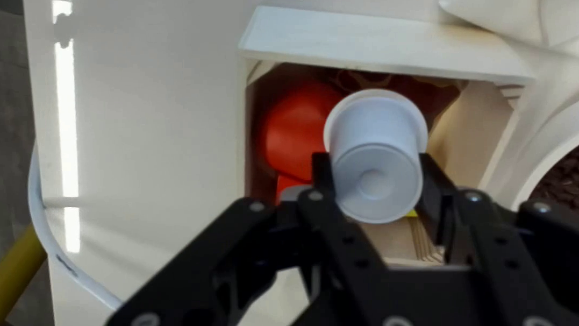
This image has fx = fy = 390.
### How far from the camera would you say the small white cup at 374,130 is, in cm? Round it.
About 16 centimeters.

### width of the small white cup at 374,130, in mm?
About 34 millimeters.

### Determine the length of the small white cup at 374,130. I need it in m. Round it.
About 0.06 meters.

